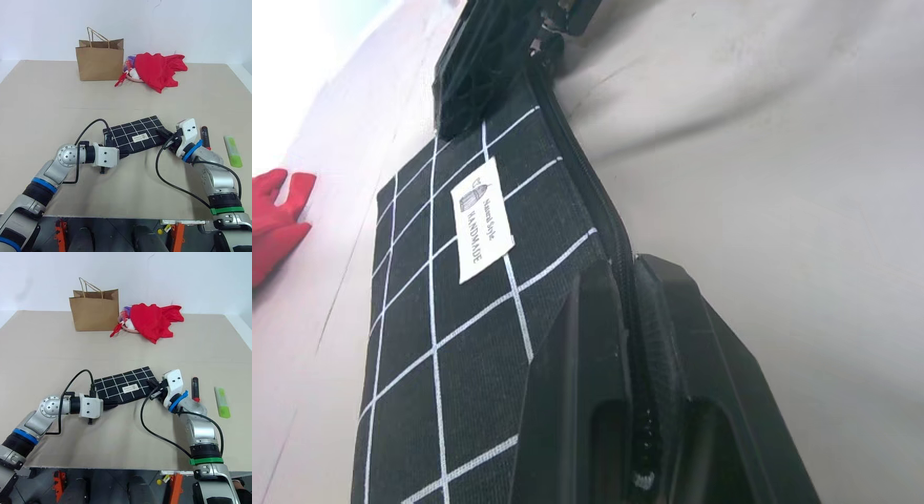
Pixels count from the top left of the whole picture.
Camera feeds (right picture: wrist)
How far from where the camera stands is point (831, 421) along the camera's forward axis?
82 mm

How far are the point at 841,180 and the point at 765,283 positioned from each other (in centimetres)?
3.2

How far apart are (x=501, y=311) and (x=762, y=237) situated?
7.6 cm

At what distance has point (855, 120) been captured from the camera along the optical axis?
106 mm

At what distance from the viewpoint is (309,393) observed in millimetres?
240

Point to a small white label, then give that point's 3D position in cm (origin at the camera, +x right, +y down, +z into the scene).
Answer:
[480, 220], at (-4.0, -1.2, 15.4)

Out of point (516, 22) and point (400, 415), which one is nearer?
point (400, 415)

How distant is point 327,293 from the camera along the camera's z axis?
0.281m

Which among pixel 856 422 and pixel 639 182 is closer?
pixel 856 422

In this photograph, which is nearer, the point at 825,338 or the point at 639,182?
the point at 825,338

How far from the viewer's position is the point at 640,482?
65mm

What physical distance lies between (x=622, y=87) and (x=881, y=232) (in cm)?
11.7

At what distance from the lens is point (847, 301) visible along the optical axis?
0.090 metres

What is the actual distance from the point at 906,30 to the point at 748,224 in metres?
0.064

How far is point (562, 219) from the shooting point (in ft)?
0.407

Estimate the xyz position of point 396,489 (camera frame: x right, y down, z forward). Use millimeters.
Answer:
(-57, 70, 122)

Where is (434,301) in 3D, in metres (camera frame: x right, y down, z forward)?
(-0.055, 0.018, 0.150)

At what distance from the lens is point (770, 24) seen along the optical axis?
0.138m
